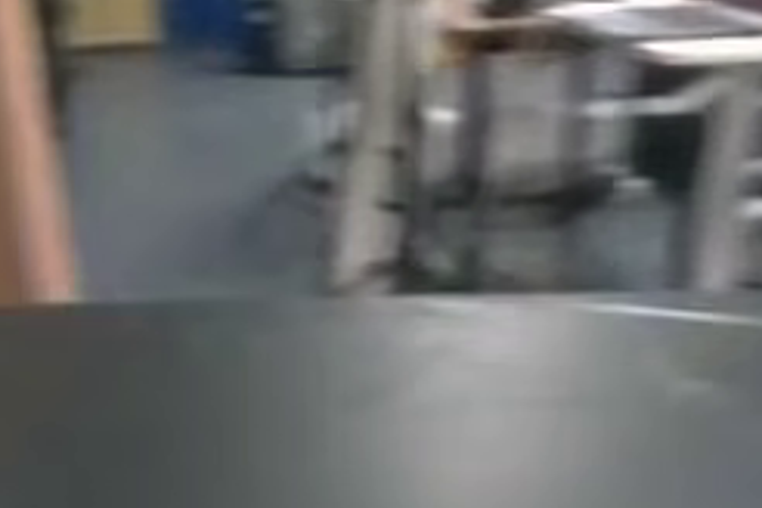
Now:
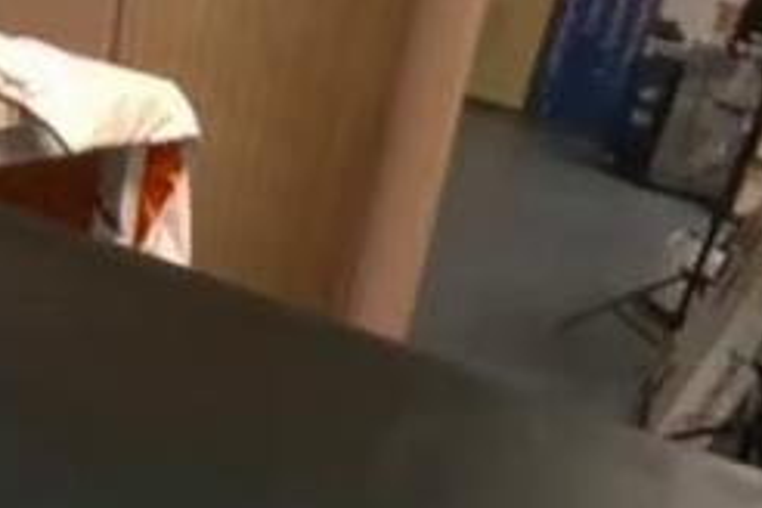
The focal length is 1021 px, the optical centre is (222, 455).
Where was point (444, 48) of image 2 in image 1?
[2, 36]
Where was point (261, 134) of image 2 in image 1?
out of view
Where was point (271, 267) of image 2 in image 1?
out of view
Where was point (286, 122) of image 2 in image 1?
out of view
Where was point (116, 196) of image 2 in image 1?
out of view
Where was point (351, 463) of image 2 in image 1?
out of view
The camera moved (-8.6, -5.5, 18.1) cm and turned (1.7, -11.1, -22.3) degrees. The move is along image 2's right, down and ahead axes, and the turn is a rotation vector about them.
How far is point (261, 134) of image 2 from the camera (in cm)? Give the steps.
Match in image 1: out of view, so can't triangulate
Depth ~ 185.0 cm
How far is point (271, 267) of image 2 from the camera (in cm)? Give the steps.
Match in image 1: out of view, so can't triangulate
Depth ~ 198.7 cm
